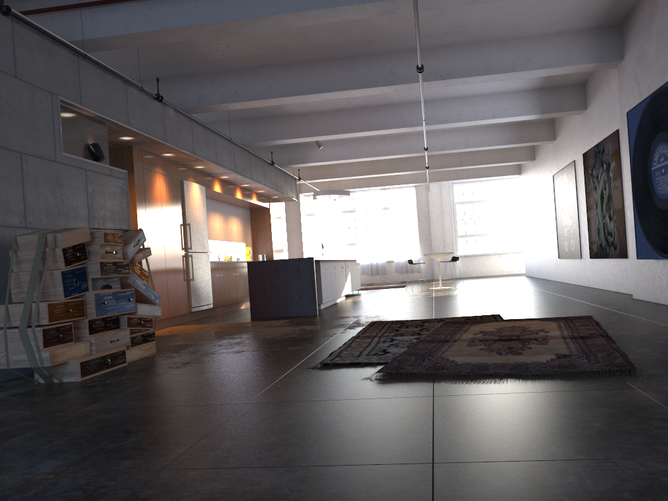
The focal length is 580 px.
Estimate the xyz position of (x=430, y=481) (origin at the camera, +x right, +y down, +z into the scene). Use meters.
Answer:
(0.34, 0.81, 2.02)

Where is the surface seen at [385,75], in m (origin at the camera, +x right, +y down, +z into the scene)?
(0.78, -2.66, 8.90)

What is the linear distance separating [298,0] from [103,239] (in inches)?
124

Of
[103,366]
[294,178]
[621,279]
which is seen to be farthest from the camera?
[294,178]

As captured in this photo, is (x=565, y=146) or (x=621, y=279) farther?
(x=565, y=146)

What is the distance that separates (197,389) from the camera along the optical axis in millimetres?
4021

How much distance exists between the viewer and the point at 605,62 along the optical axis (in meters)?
8.35

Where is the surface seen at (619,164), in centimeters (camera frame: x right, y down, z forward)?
(468, -141, 937)

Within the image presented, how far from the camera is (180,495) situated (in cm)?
209

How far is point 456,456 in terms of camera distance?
226 centimetres

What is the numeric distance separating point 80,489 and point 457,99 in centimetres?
1066

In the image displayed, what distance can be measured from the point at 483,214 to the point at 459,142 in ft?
29.3

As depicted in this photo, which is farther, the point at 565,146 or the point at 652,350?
the point at 565,146

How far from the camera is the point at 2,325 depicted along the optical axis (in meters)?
4.70

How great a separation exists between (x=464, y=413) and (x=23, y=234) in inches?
175

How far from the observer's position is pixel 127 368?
5.24 metres

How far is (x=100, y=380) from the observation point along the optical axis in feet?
15.4

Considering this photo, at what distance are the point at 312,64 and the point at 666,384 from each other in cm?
730

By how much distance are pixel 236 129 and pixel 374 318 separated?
19.6ft

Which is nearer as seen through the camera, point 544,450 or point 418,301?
point 544,450

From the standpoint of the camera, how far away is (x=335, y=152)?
48.9 ft

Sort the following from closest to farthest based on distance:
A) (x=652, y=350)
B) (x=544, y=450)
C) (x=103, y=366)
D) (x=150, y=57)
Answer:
1. (x=544, y=450)
2. (x=652, y=350)
3. (x=103, y=366)
4. (x=150, y=57)

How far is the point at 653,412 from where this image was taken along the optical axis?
103 inches
